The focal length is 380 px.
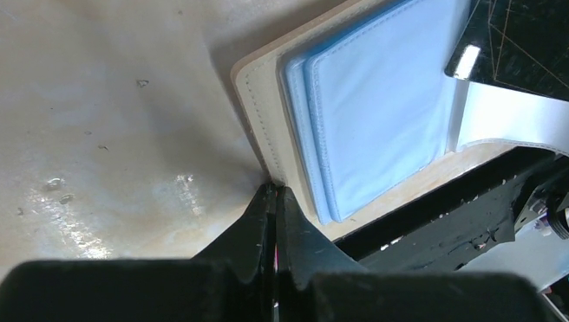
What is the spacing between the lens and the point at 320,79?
0.375 ft

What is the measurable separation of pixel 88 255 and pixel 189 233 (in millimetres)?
36

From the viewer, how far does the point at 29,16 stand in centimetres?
7.4

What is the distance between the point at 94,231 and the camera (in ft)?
0.404

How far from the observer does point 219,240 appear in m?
0.090

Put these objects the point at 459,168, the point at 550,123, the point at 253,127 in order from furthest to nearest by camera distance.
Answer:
1. the point at 459,168
2. the point at 550,123
3. the point at 253,127

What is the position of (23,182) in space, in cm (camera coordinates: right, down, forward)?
(-7.1, 0.6, 9.9)

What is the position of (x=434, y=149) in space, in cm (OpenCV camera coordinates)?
(6.8, -0.5, 17.3)

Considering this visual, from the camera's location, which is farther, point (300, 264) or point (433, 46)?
point (433, 46)

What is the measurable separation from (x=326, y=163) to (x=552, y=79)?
8.2 cm

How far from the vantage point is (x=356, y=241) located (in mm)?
231

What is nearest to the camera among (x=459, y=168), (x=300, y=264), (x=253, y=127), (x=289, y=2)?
(x=300, y=264)

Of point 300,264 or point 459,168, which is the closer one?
point 300,264

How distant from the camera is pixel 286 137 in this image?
131mm

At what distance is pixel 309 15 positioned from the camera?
105 millimetres

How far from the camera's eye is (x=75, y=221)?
4.60 inches

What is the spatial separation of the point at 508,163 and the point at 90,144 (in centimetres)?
26.7

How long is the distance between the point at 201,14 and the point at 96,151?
0.159 feet

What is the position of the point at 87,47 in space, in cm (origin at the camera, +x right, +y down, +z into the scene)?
(-4.6, -2.6, 8.4)

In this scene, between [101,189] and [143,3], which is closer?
[143,3]

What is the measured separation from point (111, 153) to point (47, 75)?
29 mm

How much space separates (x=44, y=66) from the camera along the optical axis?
8.2 centimetres
